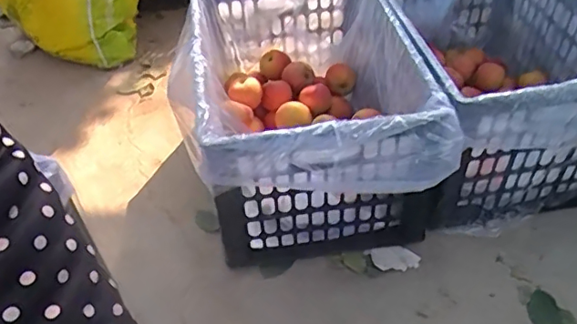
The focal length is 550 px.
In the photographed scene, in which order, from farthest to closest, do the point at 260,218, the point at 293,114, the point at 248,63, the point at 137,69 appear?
1. the point at 137,69
2. the point at 248,63
3. the point at 293,114
4. the point at 260,218

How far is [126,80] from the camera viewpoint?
1.298 meters

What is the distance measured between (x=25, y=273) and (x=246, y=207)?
583 millimetres

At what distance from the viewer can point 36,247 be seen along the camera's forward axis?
0.235m

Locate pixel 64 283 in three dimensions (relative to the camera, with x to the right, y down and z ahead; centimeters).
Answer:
(-9.9, 5.4, 24.0)

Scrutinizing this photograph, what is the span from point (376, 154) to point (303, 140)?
0.111 metres

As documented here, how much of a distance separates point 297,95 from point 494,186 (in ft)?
1.296

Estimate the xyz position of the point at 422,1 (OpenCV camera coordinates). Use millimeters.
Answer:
(252, -301, 1044)

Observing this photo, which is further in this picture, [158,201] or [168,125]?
[168,125]

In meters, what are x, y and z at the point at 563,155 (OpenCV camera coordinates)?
(0.417, -0.010, 0.835)

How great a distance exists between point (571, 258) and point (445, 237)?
19.1cm

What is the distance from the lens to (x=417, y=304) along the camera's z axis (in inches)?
32.48

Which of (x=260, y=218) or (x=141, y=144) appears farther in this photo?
(x=141, y=144)

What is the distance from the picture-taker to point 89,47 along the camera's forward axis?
4.234 feet

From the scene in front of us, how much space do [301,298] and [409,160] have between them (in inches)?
10.98

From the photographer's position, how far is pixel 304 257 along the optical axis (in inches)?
35.26

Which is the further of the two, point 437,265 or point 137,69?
point 137,69

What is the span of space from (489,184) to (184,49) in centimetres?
53.6

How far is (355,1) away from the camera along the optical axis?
1.100 m

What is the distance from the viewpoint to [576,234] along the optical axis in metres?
0.862

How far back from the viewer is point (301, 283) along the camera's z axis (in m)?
0.865

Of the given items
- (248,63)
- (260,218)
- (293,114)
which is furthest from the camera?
(248,63)

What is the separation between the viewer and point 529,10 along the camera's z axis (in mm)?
993
